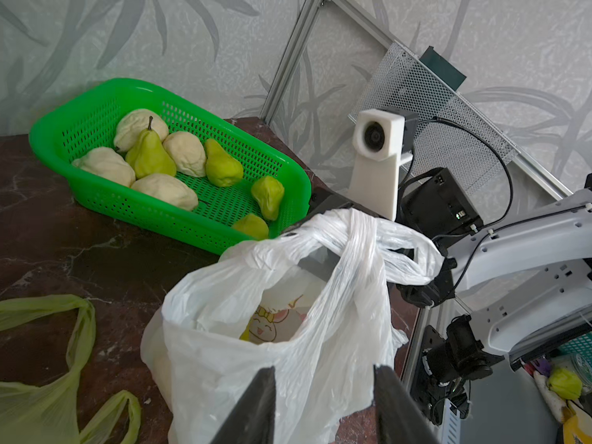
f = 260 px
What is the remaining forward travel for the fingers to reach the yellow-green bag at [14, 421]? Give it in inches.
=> 2.0
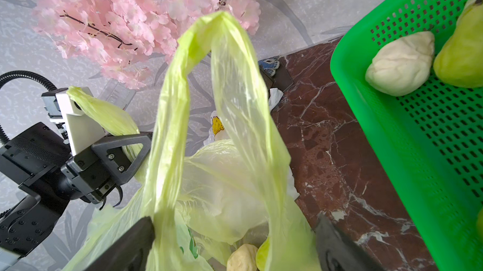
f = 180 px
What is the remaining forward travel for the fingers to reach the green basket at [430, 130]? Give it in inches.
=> 5.8
